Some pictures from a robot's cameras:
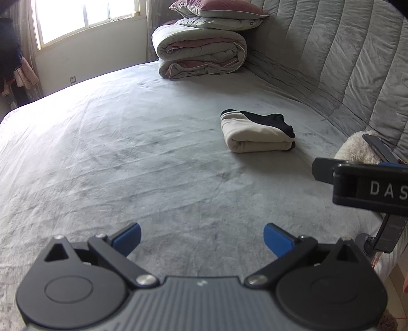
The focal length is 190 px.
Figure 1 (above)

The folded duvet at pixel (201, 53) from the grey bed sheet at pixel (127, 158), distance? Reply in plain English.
Straight-line distance, the folded duvet at pixel (201, 53) to the grey bed sheet at pixel (127, 158): 74.4 centimetres.
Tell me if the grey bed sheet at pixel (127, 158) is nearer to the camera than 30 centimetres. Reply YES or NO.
NO
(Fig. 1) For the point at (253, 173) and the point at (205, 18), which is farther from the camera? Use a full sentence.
Of the point at (253, 173) and the point at (205, 18), the camera is farther from the point at (205, 18).
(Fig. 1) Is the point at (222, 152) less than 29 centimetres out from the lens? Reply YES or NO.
NO
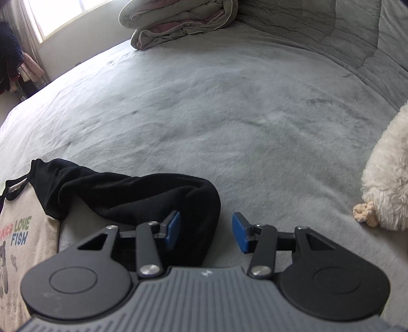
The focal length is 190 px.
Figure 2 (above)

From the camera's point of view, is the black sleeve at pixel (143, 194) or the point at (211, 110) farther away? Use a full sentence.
Measured from the camera, the farther of the point at (211, 110) and the black sleeve at pixel (143, 194) is the point at (211, 110).
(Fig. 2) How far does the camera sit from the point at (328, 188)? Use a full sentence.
From where the picture was taken, the point at (328, 188) is about 17.3 centimetres away.
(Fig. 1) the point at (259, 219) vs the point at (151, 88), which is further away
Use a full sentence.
Looking at the point at (259, 219) and the point at (151, 88), the one further back is the point at (151, 88).
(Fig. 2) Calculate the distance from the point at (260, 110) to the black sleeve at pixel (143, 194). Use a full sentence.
A straight line from the point at (260, 110) to the black sleeve at pixel (143, 194) would be 20.3 centimetres long.
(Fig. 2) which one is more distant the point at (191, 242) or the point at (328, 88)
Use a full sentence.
Comparing the point at (191, 242) with the point at (328, 88), the object at greater depth is the point at (328, 88).
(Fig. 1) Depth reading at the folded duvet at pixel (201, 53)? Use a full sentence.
Seen from the camera, the folded duvet at pixel (201, 53) lies at a depth of 86.0 centimetres.
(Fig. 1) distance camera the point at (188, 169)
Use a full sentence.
The point at (188, 169) has a depth from the camera of 45.9 centimetres.
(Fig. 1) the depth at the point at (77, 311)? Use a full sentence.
The distance from the camera to the point at (77, 311) is 3.8 centimetres.
